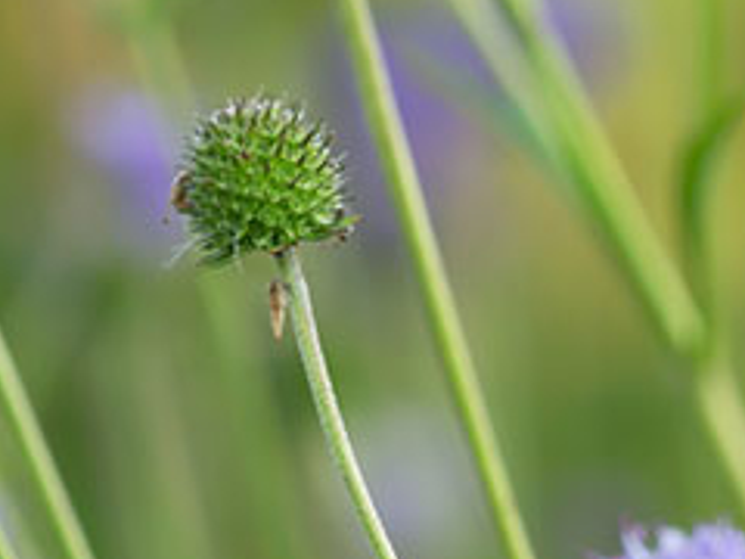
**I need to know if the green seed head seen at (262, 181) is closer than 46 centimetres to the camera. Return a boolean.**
true

